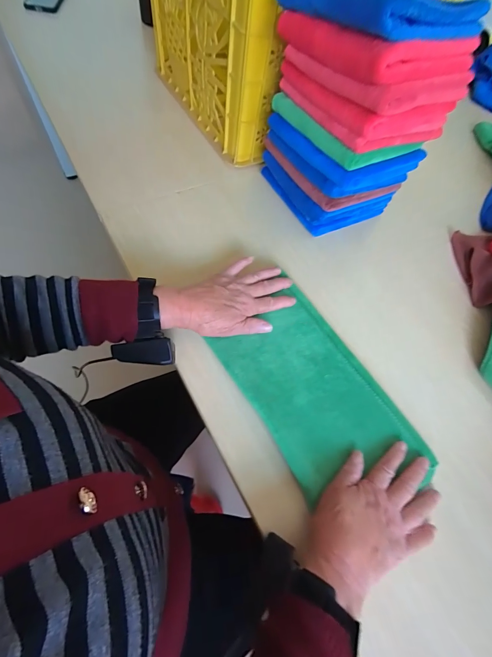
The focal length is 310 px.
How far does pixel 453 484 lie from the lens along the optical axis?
1.253 ft

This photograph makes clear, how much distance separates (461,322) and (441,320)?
0.105ft

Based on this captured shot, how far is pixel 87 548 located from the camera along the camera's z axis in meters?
0.173

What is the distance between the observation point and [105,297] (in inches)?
13.70

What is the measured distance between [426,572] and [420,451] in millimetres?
121

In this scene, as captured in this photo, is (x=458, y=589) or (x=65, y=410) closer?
(x=65, y=410)

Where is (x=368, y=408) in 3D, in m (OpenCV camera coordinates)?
(0.153, 0.100, 0.392)

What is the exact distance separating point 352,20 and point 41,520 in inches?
19.22

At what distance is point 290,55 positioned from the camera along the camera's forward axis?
15.80 inches

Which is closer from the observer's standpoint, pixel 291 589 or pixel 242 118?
pixel 291 589

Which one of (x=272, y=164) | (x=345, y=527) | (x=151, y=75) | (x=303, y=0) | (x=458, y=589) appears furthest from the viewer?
(x=151, y=75)

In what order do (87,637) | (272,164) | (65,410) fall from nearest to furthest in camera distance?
(87,637), (65,410), (272,164)

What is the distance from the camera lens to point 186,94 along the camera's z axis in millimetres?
680

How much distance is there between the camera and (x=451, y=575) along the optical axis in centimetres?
33.5

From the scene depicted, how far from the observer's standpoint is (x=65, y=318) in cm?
32.4

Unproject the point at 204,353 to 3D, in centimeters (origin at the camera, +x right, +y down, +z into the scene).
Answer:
(-5.3, 3.1, 39.7)

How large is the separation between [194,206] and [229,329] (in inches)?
11.23

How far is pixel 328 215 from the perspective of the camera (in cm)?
48.8

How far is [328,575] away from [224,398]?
197 mm

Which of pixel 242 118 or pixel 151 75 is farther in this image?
pixel 151 75

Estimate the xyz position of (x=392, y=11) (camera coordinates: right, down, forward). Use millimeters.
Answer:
(135, -292, 290)

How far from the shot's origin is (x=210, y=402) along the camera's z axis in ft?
1.253

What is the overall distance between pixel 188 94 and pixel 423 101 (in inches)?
20.31
